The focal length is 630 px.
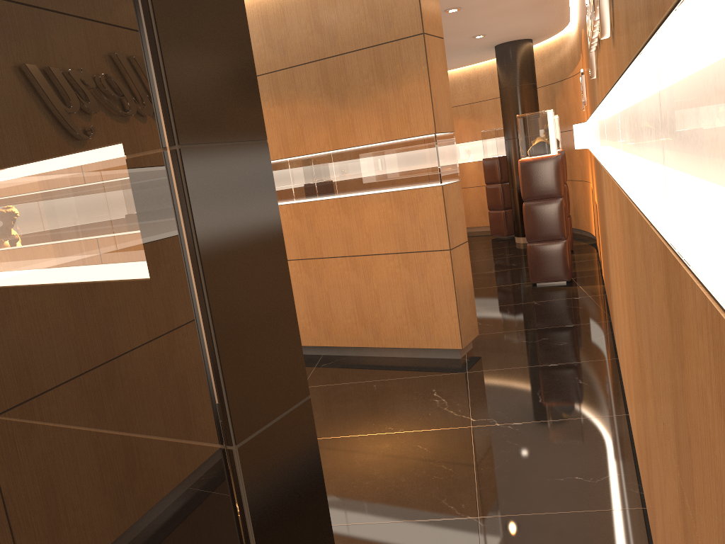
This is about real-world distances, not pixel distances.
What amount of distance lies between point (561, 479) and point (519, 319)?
3.07 meters

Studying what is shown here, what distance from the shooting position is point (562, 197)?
7164 mm

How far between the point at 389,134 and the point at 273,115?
1151 millimetres

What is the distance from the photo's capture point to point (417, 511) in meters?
3.07

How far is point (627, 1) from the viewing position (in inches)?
62.7

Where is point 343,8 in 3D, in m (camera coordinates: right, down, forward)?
(-0.16, -2.10, 5.01)

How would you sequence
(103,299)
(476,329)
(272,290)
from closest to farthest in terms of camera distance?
1. (103,299)
2. (272,290)
3. (476,329)

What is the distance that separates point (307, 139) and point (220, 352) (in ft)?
12.7

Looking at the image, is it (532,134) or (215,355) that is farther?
(532,134)

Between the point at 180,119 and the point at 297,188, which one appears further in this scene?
the point at 297,188

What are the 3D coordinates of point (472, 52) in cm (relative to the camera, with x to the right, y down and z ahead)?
(187, -374, 1069)

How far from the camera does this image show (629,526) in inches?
107

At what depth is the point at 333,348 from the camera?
231 inches

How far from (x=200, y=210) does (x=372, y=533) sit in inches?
74.7

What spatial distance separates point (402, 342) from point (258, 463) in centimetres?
355

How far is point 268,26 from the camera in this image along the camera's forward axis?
538cm

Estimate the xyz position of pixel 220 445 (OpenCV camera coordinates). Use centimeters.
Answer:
(-41, 51, 182)

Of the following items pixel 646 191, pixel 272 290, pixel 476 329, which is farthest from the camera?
pixel 476 329

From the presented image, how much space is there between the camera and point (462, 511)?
9.90 feet

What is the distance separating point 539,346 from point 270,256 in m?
3.75

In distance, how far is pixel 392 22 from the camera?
15.9ft

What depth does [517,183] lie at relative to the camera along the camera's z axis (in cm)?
1058

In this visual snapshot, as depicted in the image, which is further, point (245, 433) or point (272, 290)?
point (272, 290)
